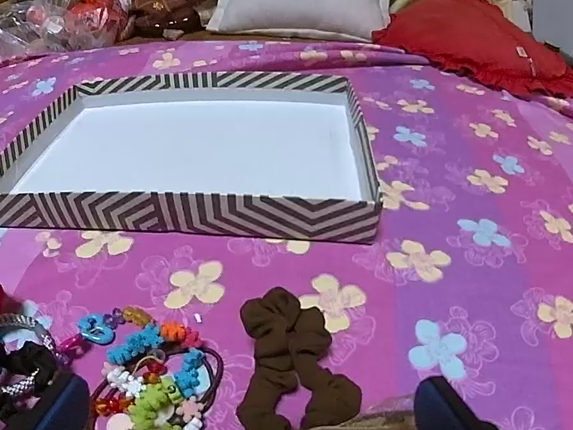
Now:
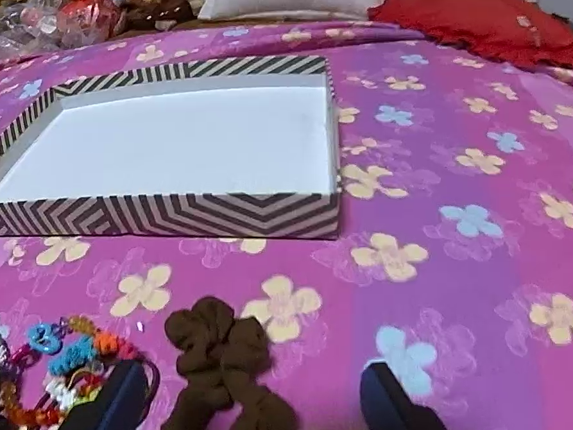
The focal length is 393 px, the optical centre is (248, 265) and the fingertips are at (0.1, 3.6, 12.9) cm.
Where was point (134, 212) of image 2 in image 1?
[186, 210]
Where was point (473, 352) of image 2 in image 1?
[495, 342]
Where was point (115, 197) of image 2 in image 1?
[170, 194]
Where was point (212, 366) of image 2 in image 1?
[285, 351]
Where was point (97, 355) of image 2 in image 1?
[162, 343]
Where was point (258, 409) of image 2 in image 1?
[332, 388]
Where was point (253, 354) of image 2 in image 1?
[321, 340]
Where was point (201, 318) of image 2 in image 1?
[273, 307]
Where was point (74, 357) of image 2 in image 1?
[137, 345]
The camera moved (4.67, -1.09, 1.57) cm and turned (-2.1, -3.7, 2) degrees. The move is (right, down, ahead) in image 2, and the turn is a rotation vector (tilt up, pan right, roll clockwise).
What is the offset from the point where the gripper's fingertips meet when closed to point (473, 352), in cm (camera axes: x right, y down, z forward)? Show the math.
Match in image 1: (495, 342)
Lens distortion: too large to triangulate
Depth: about 17.6 cm
Right of the camera: about 11.6 cm
Down from the camera: about 4.5 cm
Offset = (right, down, depth) - fingertips = (11.6, 4.5, 17.6) - (0.1, 3.6, 12.9) = (11.5, 0.9, 4.7) cm
If I closed now, would that point be between the fingertips? no
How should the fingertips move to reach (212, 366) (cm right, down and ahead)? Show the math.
Match in image 1: (285, 351)
Lens distortion: small
Without the rotation = (285, 351) rotated by (2.1, 3.7, -2) degrees = (313, 335)
Parallax in x = 313 - 212 = 101 px
Pixels from centre = 313 - 248 = 65 px
Depth = (focal length * move right - pixels from centre * move ahead) / parallax = (393 * 4.67 - 65 * 1.57) / 101 = (1835.31 - 102.05) / 101 = 1733.26 / 101 = 17.2 cm
Right of the camera = (x - centre x) * depth / focal length = (212 - 248) * 17.2 / 393 = -1.6 cm
Down from the camera = (y - centre y) * depth / focal length = (366 - 265) * 17.2 / 393 = 4.4 cm
Offset = (right, down, depth) - fingertips = (-1.6, 4.4, 17.2) - (0.1, 3.6, 12.9) = (-1.7, 0.8, 4.3) cm
If I closed now, would that point be between the fingertips? no
